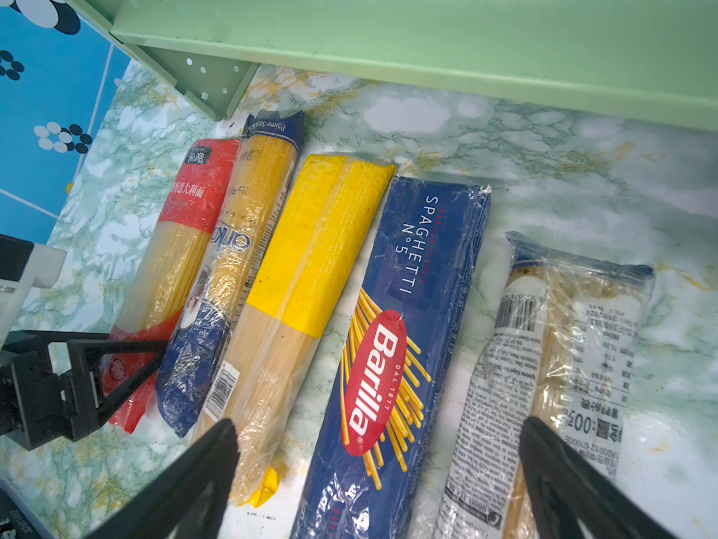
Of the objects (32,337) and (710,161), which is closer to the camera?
(710,161)

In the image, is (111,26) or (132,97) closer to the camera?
(111,26)

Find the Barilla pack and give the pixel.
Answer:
[392, 327]

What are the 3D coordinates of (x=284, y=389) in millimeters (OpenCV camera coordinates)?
(-53, 81, 221)

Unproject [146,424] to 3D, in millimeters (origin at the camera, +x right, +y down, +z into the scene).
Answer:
(-203, 138, 295)

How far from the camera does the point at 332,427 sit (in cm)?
19.0

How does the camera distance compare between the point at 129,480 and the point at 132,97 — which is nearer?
the point at 129,480

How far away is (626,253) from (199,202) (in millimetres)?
361

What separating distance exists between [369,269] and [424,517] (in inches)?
5.99

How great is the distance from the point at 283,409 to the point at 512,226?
0.210 meters

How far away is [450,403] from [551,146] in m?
0.193

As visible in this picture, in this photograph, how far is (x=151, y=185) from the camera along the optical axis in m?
0.401

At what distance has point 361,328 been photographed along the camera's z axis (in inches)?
7.89

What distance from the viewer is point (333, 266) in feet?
0.779

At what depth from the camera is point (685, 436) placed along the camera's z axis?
159 millimetres

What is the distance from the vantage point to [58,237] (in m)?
0.453

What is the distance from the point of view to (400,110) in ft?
0.932

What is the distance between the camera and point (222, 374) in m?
0.237

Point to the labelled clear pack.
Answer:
(575, 349)
